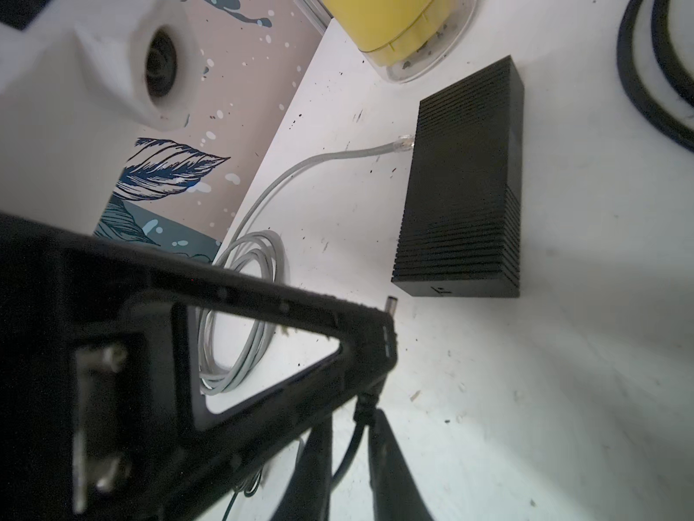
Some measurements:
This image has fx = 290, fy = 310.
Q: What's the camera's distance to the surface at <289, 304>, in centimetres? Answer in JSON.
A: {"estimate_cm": 7.6}
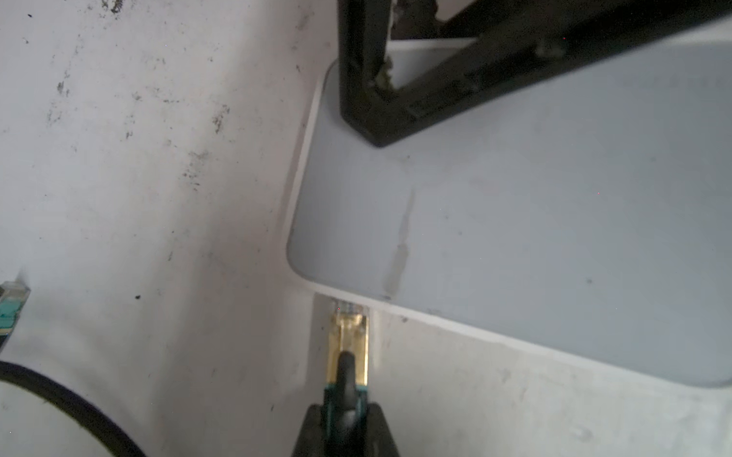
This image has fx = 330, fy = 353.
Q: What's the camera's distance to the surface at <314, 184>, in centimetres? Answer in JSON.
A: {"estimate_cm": 11.7}
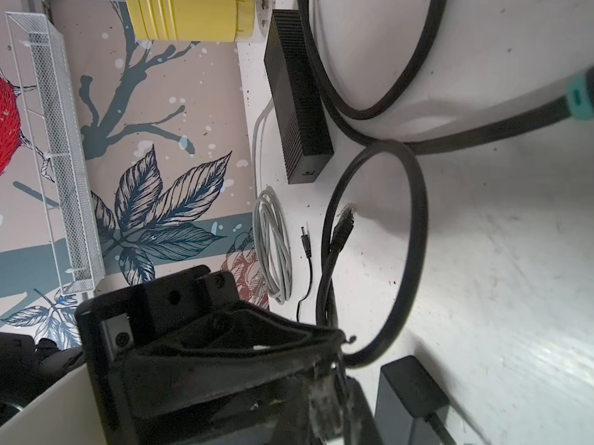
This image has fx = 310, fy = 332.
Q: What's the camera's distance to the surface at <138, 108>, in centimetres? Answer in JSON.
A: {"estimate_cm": 70.3}
